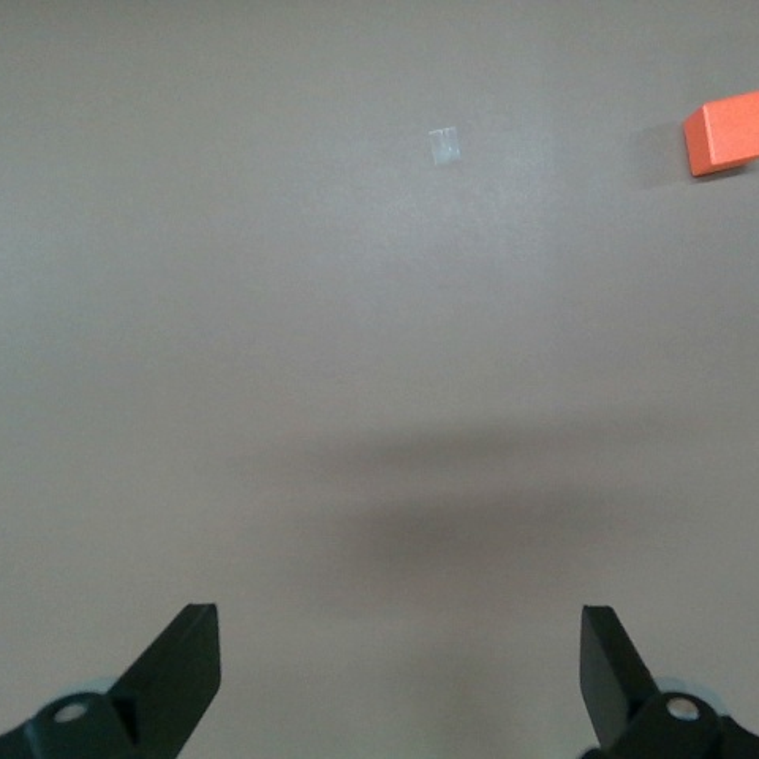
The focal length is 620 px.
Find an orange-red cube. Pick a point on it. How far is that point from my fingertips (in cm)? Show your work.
Where the fingertips would meet: at (402, 618), depth ≈ 16.4 cm
Orange-red cube: at (726, 130), depth ≈ 49.9 cm
Forward = object depth - fingertip depth = 49.9 - 16.4 = 33.5 cm
Right of the fingertips ≈ 24.4 cm
Down from the fingertips ≈ -27.2 cm
Distance = sqrt(forward^2 + right^2 + down^2) = sqrt(33.5^2 + 24.4^2 + (-27.2)^2) = 49.6 cm
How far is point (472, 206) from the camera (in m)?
0.553
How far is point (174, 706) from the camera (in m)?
0.125
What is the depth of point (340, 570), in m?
0.612
